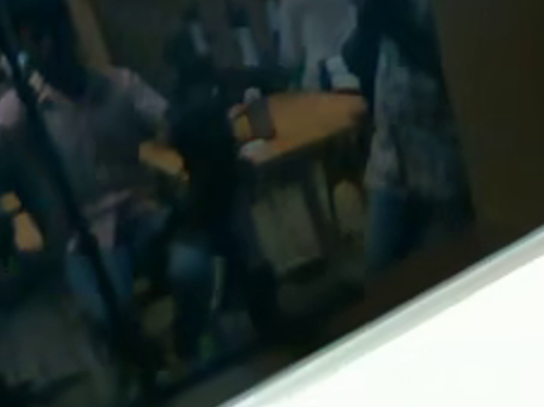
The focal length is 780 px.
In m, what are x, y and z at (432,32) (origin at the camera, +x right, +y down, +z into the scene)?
(0.146, -0.156, 0.693)

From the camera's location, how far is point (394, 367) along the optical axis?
0.625 meters

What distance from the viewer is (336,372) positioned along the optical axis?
61.1cm

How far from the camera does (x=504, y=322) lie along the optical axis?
2.173 feet

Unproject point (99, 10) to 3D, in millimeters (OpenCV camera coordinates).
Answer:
(-125, -142, 590)

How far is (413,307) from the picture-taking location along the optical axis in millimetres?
666

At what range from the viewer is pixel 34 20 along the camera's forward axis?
57.5 cm

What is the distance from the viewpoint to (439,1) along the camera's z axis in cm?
69.1

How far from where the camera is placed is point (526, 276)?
0.664 metres

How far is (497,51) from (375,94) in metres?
0.139

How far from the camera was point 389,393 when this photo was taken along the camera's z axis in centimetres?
62.7

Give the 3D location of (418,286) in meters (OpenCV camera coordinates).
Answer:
(0.140, 0.078, 0.731)

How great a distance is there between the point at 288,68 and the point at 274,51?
1.9cm

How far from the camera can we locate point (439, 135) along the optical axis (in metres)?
0.716
